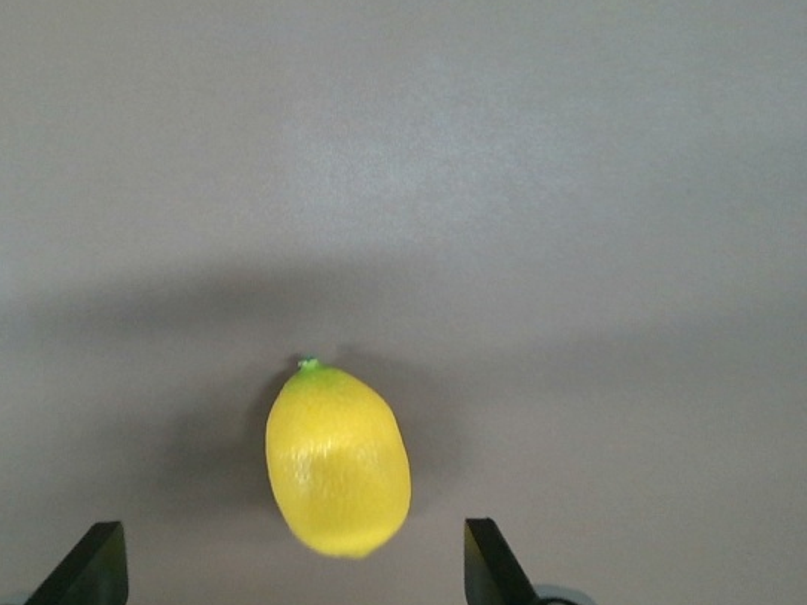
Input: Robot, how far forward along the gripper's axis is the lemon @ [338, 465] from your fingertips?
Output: 6.8 cm forward.
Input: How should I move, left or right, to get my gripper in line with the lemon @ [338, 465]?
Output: Confirmed: right.
